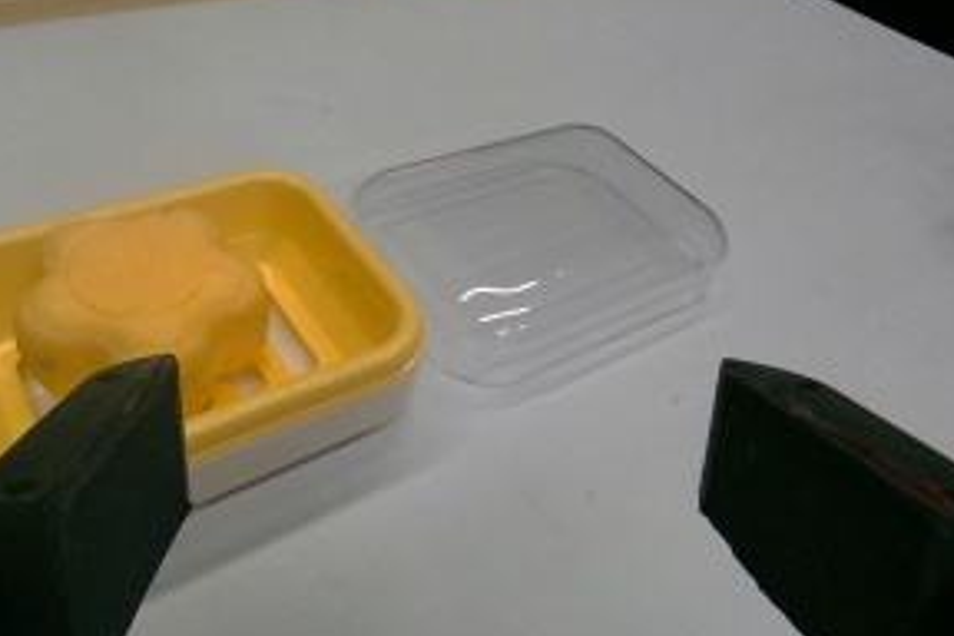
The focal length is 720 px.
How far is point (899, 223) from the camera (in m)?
0.331
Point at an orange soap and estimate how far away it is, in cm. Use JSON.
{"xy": [140, 299], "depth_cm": 17.8}
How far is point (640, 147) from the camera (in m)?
0.347
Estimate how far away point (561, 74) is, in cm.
38.6
